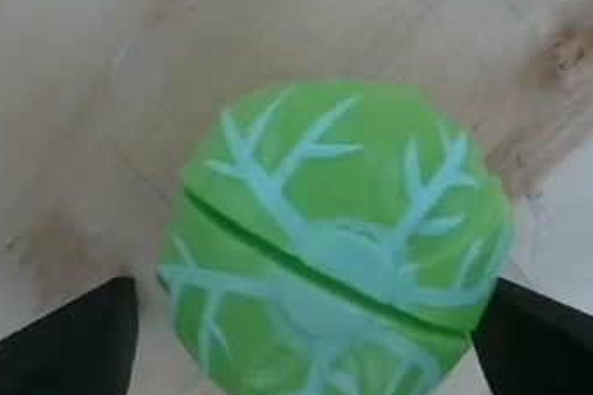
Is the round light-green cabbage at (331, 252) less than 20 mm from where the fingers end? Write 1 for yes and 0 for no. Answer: 0
